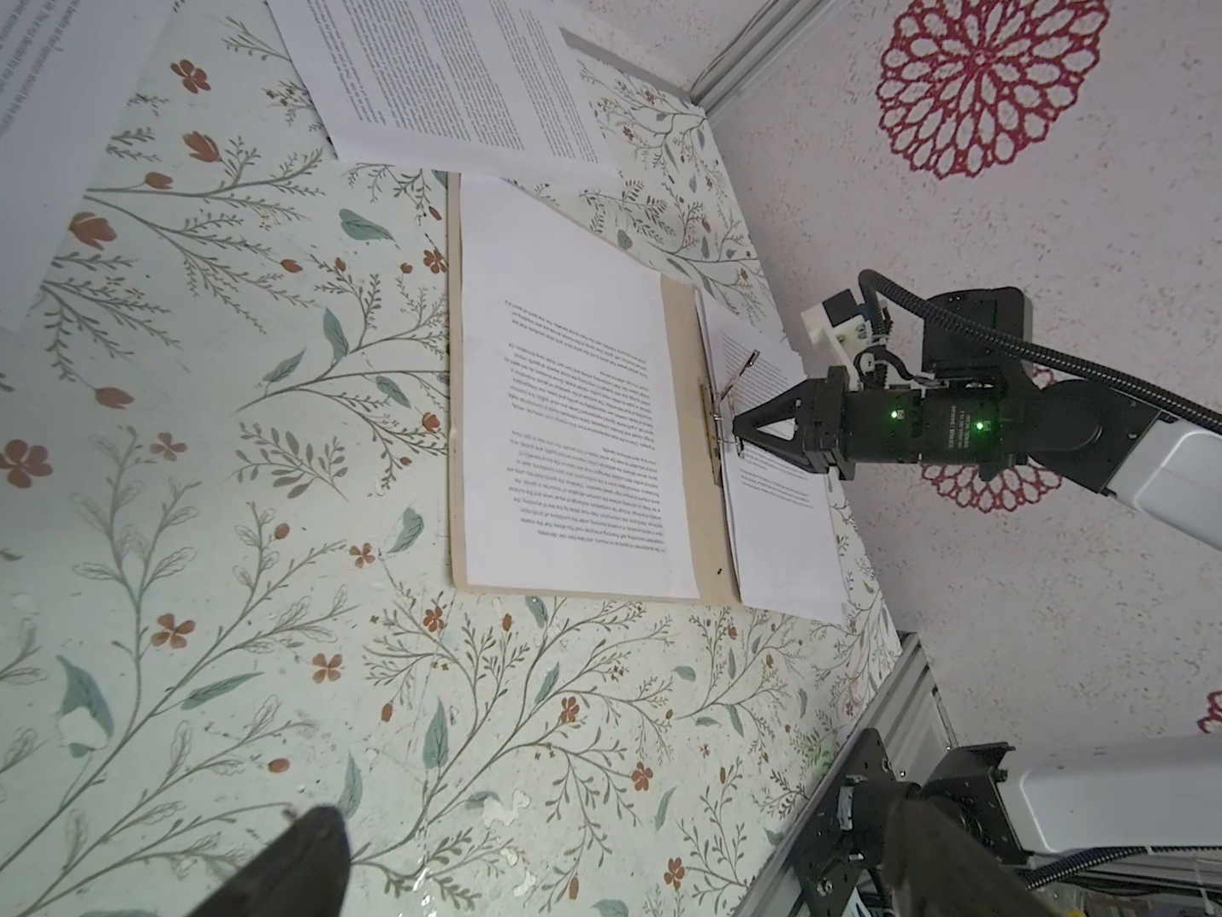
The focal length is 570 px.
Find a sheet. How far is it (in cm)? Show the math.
Location: (576, 507)
Edges: (550, 209), (583, 591)
Apparent size = √((583 - 550)² + (591 - 209)²) = 383 px
True size ≈ 29.7 cm
Distance from the camera = focal length · true size / apparent size = 570 · 29.7 / 383 = 44.2 cm
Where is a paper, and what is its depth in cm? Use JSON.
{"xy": [439, 83], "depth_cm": 42.9}
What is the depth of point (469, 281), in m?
0.397
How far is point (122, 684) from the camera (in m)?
0.223
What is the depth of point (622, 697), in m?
0.393
